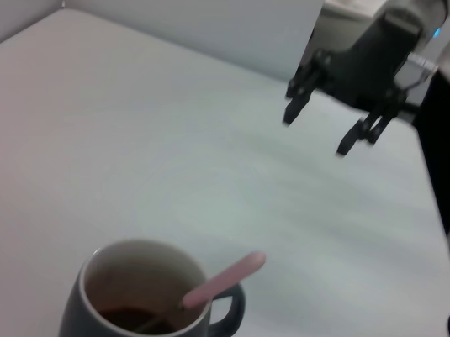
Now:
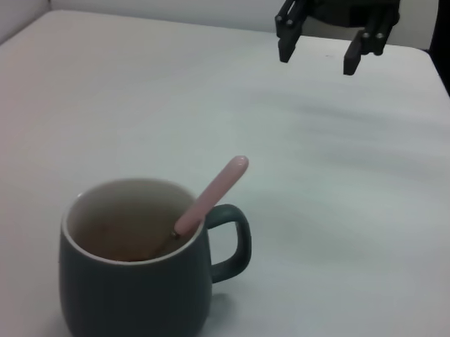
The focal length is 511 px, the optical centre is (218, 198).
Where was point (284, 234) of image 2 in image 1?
[268, 300]
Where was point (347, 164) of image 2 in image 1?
[332, 235]
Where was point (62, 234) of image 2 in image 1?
[77, 291]
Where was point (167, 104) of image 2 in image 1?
[172, 138]
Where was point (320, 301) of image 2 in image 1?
out of view
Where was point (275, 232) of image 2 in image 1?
[259, 296]
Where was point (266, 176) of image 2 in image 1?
[257, 235]
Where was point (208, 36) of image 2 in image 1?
[217, 70]
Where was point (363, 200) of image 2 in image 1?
[342, 276]
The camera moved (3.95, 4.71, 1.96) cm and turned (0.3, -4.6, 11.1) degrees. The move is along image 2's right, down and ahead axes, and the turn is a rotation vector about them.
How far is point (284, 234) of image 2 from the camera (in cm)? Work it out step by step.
Same point in image 1: (268, 300)
Lens distortion: small
Without the rotation = (268, 300) rotated by (-0.3, 4.6, -11.1) degrees = (329, 288)
Parallax in y = 288 − 234 = 54 px
Pixels from centre = 288 − 198 = 90 px
Depth = (focal length × move down − pixels from centre × move ahead) ÷ parallax = (511 × 4.71 − 90 × 1.96) ÷ 54 = (2406.81 − 176.4) ÷ 54 = 2230.41 ÷ 54 = 41.3 cm
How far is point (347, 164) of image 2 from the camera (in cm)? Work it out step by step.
Same point in image 1: (332, 235)
Lens distortion: small
Without the rotation = (332, 235) rotated by (-0.3, 4.6, -11.1) degrees = (381, 211)
Parallax in y = 211 − 164 = 47 px
Pixels from centre = 211 − 198 = 13 px
Depth = (focal length × move down − pixels from centre × move ahead) ÷ parallax = (511 × 4.71 − 13 × 1.96) ÷ 47 = (2406.81 − 25.48) ÷ 47 = 2381.33 ÷ 47 = 50.7 cm
